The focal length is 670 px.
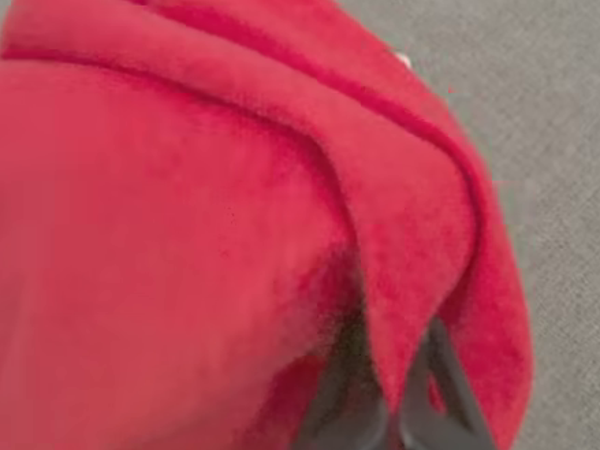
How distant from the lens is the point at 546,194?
0.737 feet

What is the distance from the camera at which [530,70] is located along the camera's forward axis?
246 mm

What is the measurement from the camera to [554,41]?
252mm

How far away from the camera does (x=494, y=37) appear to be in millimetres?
253

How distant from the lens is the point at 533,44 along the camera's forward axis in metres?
0.25

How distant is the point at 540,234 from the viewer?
219 mm

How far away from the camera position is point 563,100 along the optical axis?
0.24 metres

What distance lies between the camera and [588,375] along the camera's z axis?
7.97 inches

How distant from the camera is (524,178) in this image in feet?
0.75
